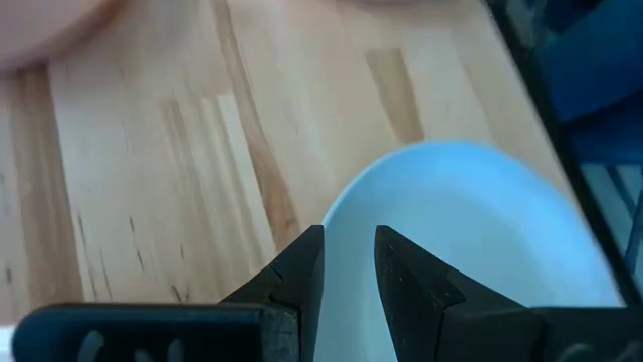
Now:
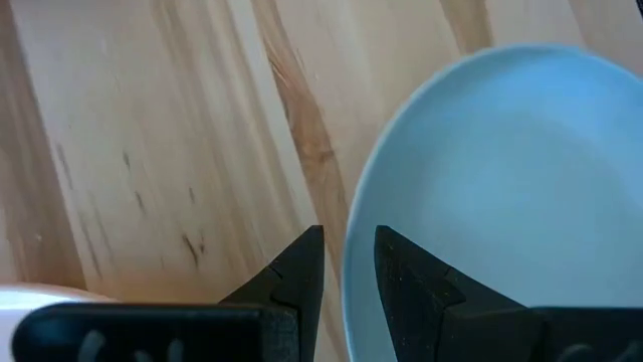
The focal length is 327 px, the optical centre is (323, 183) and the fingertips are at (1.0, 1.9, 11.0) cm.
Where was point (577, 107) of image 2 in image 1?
[490, 187]
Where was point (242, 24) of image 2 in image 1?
[230, 121]
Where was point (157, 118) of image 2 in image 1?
[158, 191]
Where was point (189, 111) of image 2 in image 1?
[184, 186]
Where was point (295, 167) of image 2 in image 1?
[266, 231]
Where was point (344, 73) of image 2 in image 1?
[306, 158]
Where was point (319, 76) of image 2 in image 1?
[287, 160]
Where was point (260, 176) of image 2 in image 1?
[238, 239]
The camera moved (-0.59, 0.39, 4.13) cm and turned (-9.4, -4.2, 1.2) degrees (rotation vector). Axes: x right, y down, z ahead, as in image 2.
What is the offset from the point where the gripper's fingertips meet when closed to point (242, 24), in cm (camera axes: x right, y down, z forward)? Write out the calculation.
Same point in image 1: (230, 121)
Lens distortion: small
Corrected for the turn = (230, 121) rotated by (9.4, 4.2, -1.2) degrees = (250, 67)
Disparity in y = 67 - 24 = 43 px
Pixels from centre = 67 - 183 = -116 px
Depth = (focal length * move down - pixels from centre * move ahead) / disparity = (327 * 0.39 - (-116) * 4.13) / 43 = (127.53 - (-479.08)) / 43 = 606.61 / 43 = 14.1 cm
Right of the camera = (x - centre x) * depth / focal length = (242 - 323) * 14.1 / 327 = -3.5 cm
Down from the camera = (y - centre y) * depth / focal length = (24 - 183) * 14.1 / 327 = -6.9 cm
From the fingertips = (right, down, depth) - fingertips = (-3.5, -6.9, 14.1) - (1.0, 1.9, 11.0) = (-4.5, -8.8, 3.1) cm
Would closing now pinch that exact spot? no
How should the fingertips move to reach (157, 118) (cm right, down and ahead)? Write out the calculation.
Same point in image 1: (158, 191)
Lens distortion: small
Corrected for the turn = (158, 191) rotated by (9.4, 4.2, -1.2) degrees = (185, 141)
Disparity in x = 185 - 157 = 28 px
Pixels from centre = 185 - 323 = -138 px
Depth = (focal length * move right - pixels from centre * move ahead) / disparity = (327 * (-0.59) - (-138) * 4.13) / 28 = (-192.93 - (-569.94)) / 28 = 377.01 / 28 = 13.5 cm
Right of the camera = (x - centre x) * depth / focal length = (157 - 323) * 13.5 / 327 = -6.9 cm
Down from the camera = (y - centre y) * depth / focal length = (118 - 183) * 13.5 / 327 = -2.7 cm
From the fingertips = (right, down, depth) - fingertips = (-6.9, -2.7, 13.5) - (1.0, 1.9, 11.0) = (-7.9, -4.6, 2.5) cm
Would closing now pinch that exact spot? no
